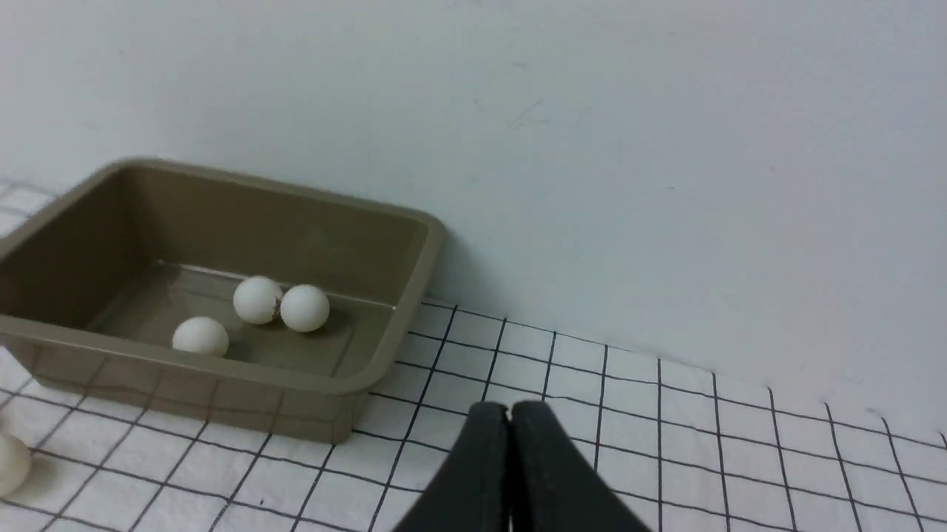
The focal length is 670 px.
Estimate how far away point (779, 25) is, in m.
0.43
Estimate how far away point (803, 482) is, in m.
0.51
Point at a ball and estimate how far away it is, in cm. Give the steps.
Pixel: (304, 307)
Edges: (280, 308), (329, 308)
Apparent size = 329 − 280 = 49 px
Real size ≈ 3.9 cm
Distance from the camera = focal length × real size ÷ apparent size = 670 × 3.9 ÷ 49 = 53.3 cm
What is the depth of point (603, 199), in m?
0.54
